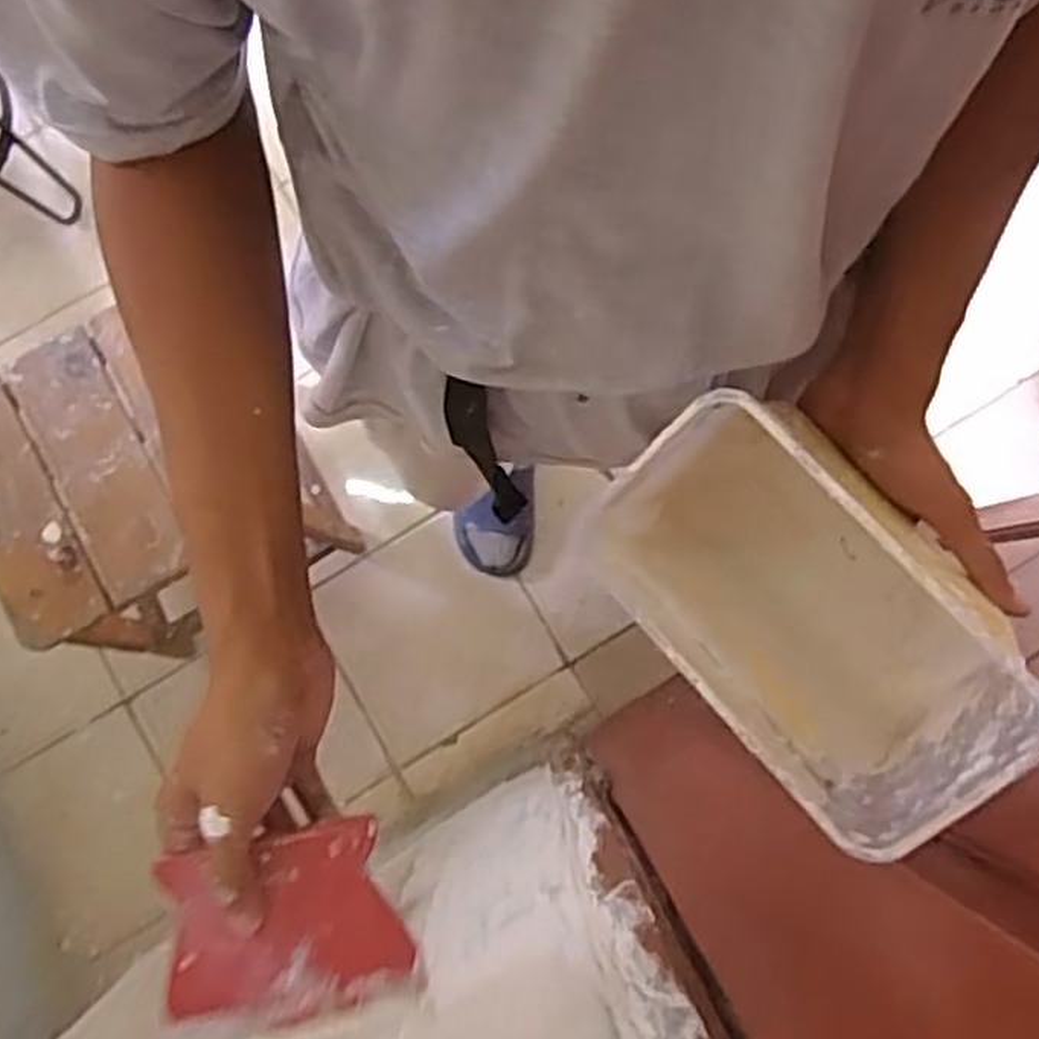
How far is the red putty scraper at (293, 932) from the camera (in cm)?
47.4
